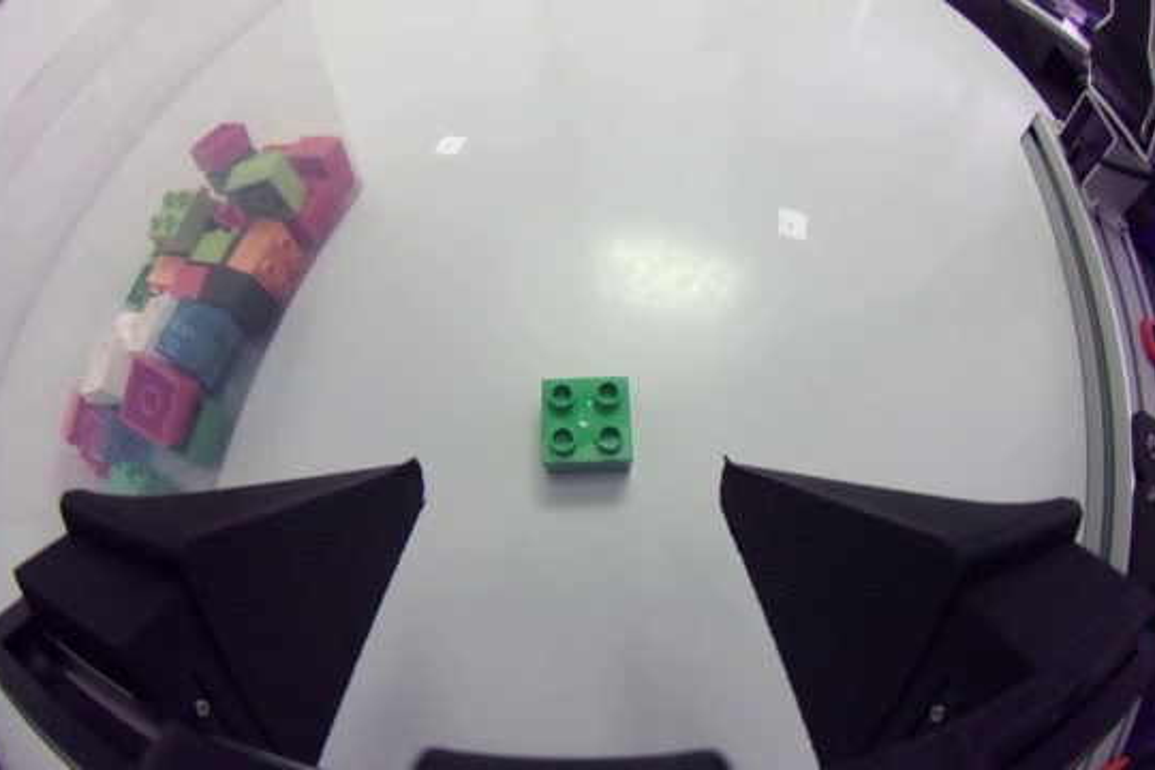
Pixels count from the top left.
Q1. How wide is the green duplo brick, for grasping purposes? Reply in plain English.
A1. To grasp the green duplo brick, the gripper must open about 3.1 cm.

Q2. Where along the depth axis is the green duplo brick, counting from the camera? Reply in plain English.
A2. Looking through the camera, the green duplo brick is about 17.0 cm away.

